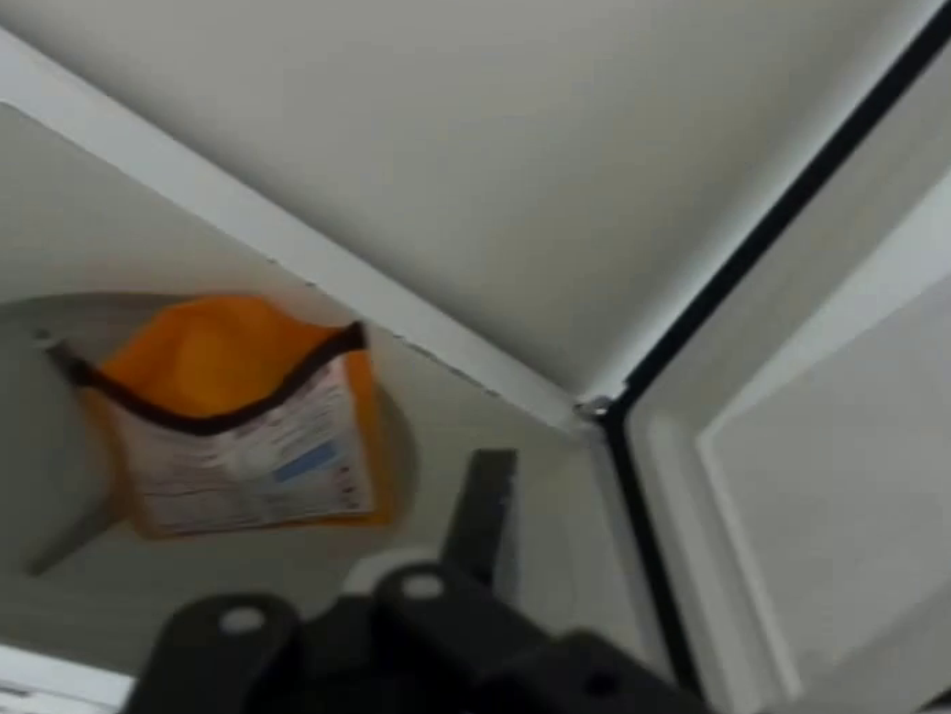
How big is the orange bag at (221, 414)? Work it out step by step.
True span ≈ 13.5 cm
Edge pixels: (92, 422), (376, 405)
Apparent span = √((376 − 92)² + (422 − 405)²) = 285 px
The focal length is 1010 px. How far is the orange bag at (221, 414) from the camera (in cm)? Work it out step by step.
Depth = focal length × true span ÷ apparent span = 1010 × 13.5 ÷ 285 = 47.8 cm
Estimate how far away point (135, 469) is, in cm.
49.9
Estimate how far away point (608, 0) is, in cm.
45.3
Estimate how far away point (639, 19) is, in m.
0.463
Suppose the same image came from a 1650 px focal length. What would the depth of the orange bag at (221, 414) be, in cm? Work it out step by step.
Depth = focal length × true span ÷ apparent span = 1650 × 13.5 ÷ 285 = 78.2 cm
